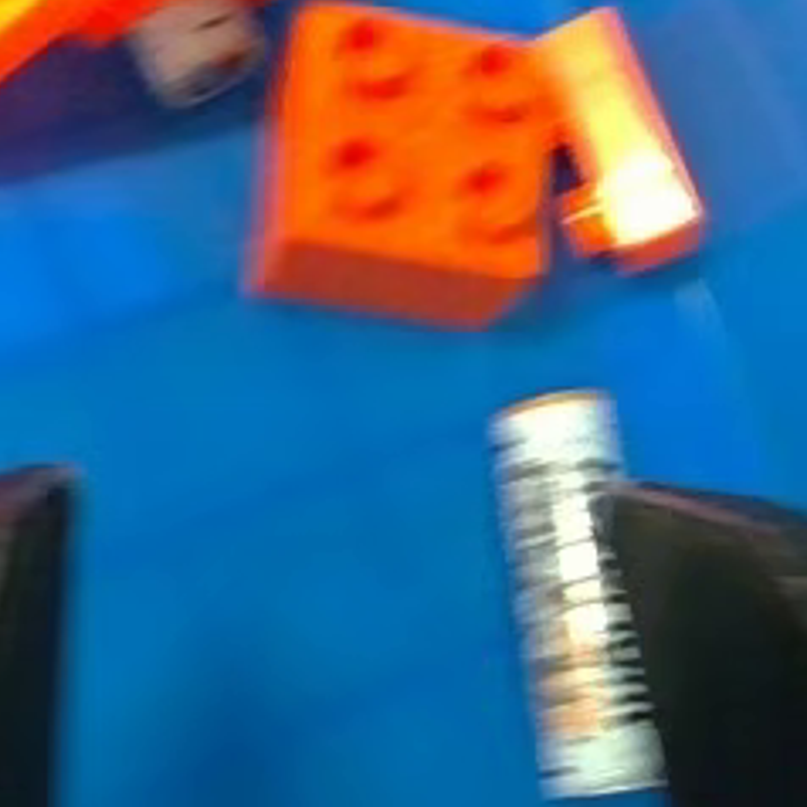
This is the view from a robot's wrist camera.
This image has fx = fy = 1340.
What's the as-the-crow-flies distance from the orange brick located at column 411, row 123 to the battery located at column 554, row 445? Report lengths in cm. 4.1
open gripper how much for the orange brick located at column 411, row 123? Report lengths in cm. 3.4
